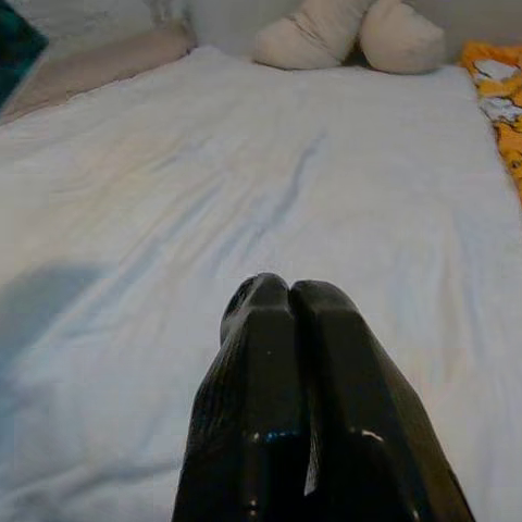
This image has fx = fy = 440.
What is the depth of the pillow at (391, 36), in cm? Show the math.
Physical size ≈ 19.5 cm
Edges: (360, 36), (444, 36)
Size in the image = 444 - 360 = 84 px
Depth = focal length * physical size / size in the image = 440 * 19.5 / 84 = 102.1 cm
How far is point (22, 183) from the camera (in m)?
0.54
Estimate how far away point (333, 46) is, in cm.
108.7
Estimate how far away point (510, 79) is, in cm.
95.9
